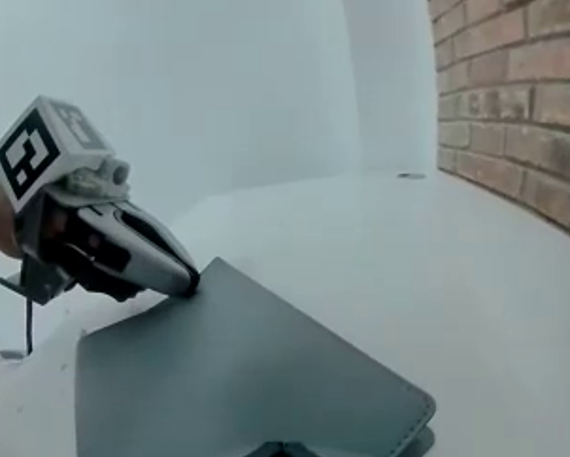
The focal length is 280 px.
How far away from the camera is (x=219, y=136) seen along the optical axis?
0.82m

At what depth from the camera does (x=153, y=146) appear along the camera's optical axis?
85.7 centimetres

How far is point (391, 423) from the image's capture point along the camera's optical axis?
10.8cm

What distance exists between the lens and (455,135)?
588 millimetres

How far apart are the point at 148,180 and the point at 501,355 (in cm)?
95.7

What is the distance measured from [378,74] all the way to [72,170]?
2.347ft

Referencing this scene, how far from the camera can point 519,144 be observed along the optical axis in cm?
37.2

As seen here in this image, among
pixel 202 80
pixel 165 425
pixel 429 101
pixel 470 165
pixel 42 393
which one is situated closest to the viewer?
pixel 165 425

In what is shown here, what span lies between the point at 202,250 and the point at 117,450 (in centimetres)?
31.1

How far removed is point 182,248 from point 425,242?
0.854 ft

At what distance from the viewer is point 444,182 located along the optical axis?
566mm

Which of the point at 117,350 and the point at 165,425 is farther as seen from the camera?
the point at 117,350

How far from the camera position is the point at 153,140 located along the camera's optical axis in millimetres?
854

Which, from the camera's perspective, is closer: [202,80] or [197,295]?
[197,295]

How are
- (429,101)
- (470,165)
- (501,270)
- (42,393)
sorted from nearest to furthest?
(42,393), (501,270), (470,165), (429,101)

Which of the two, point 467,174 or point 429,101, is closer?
point 467,174

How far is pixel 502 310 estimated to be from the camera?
179 millimetres

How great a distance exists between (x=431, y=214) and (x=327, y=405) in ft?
1.15

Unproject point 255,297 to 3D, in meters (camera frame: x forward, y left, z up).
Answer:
(0.214, 0.023, -0.052)

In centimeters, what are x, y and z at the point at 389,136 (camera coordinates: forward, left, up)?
(72.8, -26.4, 24.3)

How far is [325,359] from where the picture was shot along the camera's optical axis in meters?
0.14

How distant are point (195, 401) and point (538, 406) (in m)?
0.19

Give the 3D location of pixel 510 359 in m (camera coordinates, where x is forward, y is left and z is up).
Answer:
(0.135, -0.141, -0.072)
